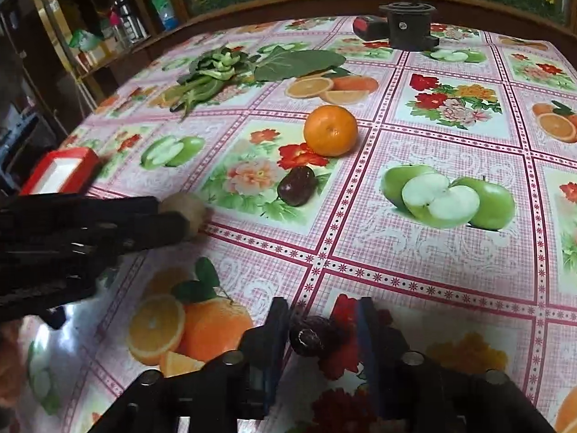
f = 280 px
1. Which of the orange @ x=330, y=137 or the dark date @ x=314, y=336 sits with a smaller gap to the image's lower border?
the dark date
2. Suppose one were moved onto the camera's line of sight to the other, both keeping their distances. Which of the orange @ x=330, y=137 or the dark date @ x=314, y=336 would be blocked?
the orange
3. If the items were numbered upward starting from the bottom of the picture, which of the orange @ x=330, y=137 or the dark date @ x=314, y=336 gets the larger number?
the orange
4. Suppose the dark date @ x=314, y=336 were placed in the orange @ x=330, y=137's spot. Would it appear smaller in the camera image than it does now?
yes
